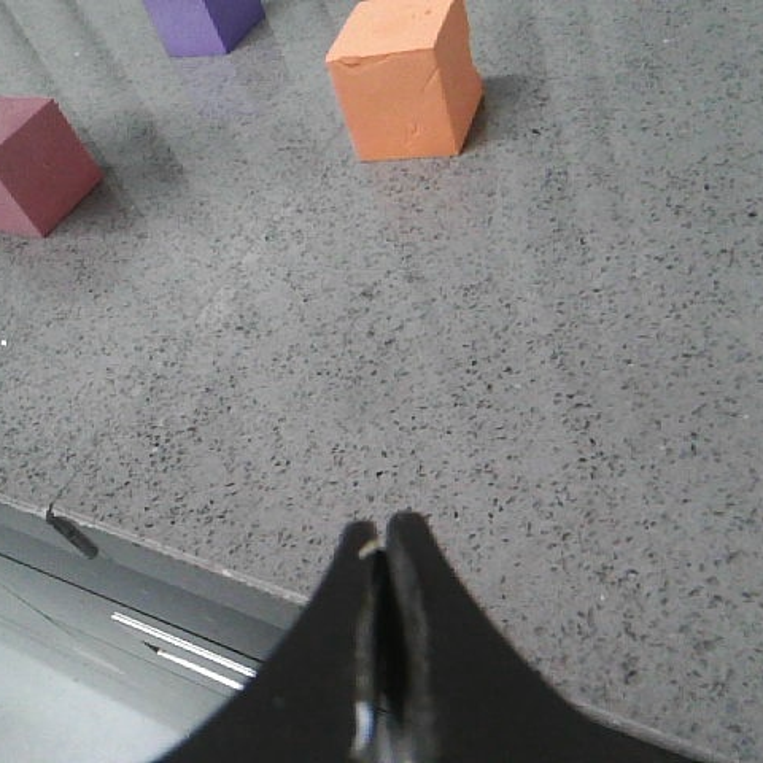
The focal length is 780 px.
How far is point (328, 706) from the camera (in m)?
0.07
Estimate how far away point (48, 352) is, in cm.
40.5
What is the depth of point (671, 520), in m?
0.25
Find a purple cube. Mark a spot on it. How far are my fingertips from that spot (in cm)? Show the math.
Where the fingertips would meet: at (401, 577), depth ≈ 11.7 cm
Purple cube: at (193, 27), depth ≈ 58.4 cm
Forward = object depth - fingertip depth = 58.4 - 11.7 = 46.7 cm
Right of the fingertips ≈ -14.2 cm
Down from the fingertips ≈ -28.0 cm
Straight-line distance = √(forward² + right² + down²) = √(46.7² + (-14.2)² + (-28.0)²) = 56.3 cm
